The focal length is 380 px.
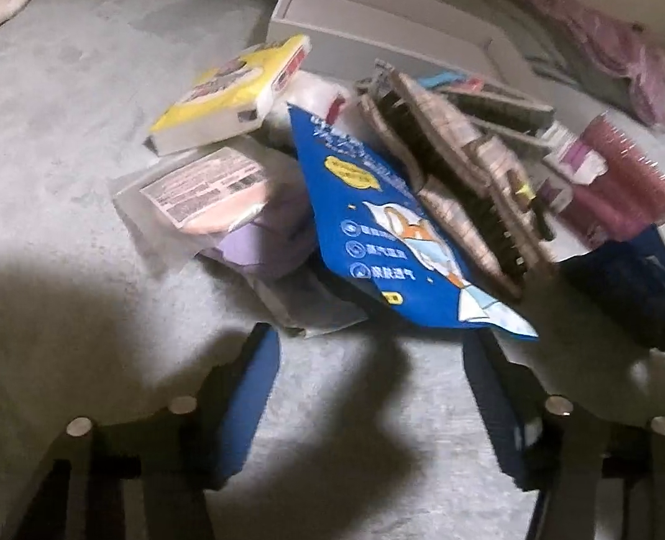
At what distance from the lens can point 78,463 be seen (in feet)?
0.191

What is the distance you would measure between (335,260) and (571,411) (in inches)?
2.78

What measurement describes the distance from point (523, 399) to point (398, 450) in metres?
0.067

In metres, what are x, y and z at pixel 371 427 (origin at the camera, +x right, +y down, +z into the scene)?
(0.013, 0.058, 0.133)

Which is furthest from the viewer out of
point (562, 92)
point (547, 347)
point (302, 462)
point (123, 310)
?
point (562, 92)

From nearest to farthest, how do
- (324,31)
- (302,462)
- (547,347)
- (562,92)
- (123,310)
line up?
(302,462) → (123,310) → (547,347) → (324,31) → (562,92)

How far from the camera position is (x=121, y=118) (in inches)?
8.20

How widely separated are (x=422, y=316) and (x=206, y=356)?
85 millimetres

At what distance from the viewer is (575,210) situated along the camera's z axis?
0.717 feet

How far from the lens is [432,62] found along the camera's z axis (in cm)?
26.0

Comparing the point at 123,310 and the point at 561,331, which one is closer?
the point at 123,310

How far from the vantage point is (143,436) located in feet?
0.232

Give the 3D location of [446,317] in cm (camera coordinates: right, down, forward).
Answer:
(3.3, 1.4, 10.9)

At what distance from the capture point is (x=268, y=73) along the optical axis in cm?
17.2

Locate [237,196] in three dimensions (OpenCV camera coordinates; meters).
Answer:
(-0.039, -0.029, 0.150)

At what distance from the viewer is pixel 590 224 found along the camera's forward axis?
21.5 cm

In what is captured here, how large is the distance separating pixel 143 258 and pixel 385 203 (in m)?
0.111

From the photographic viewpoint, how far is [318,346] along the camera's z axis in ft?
0.491

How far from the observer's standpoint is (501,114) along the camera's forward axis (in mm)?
197

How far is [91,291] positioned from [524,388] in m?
0.163

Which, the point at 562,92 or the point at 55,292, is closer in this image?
the point at 55,292

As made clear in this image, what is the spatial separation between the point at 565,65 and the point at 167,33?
22.46 inches
